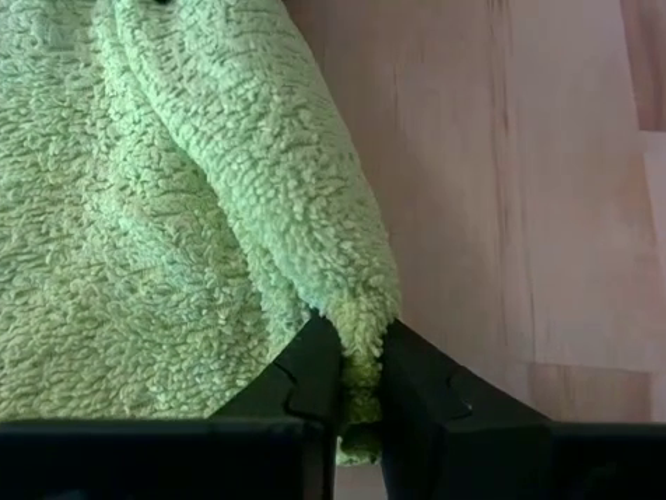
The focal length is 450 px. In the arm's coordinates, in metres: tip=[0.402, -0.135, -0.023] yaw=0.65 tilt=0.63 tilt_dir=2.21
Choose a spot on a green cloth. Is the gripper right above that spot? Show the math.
Green cloth: at (123, 214)
Where the gripper would land: (360, 330)
Offset right in the image ≈ -0.058 m
Offset up in the image ≈ 0.028 m
Image right, in the arm's axes = (cos(yaw), sin(yaw)) = (cos(0.65), sin(0.65)) = (0.796, 0.605)
Image up, in the arm's axes = (-sin(yaw), cos(yaw)) = (-0.605, 0.796)
Move = offset right · image right + offset up · image up = -0.058 · (0.796, 0.605) + 0.028 · (-0.605, 0.796) = (-0.063, -0.013) m
Goal = tip + move = (0.402, -0.135) + (-0.063, -0.013) = (0.339, -0.148) m
Distance to move = √((-0.063)² + (-0.013)²) = 0.064 m
Lined up (within 0.02 m)? 0.064 ≥ 0.02, so no
